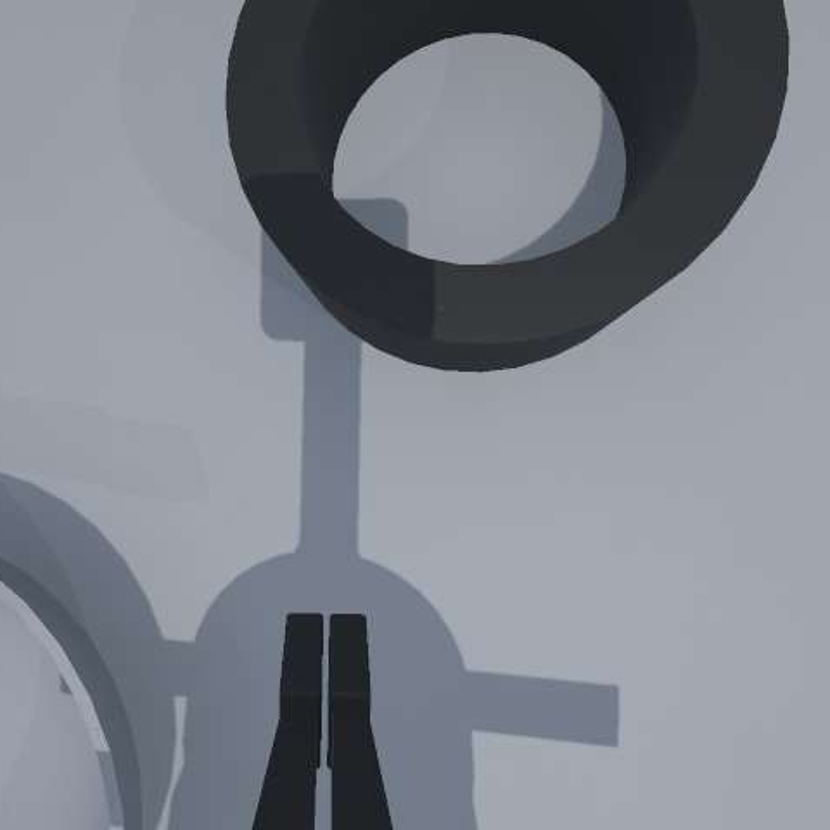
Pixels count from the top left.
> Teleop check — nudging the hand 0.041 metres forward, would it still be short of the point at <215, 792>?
no
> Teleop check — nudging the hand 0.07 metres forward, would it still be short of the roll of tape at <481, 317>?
no
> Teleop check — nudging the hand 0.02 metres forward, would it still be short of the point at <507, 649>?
yes
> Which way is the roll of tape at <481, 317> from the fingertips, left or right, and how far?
2.9 centimetres to the right
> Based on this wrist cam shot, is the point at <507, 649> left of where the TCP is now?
no
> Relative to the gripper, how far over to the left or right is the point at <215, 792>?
3.0 centimetres to the left
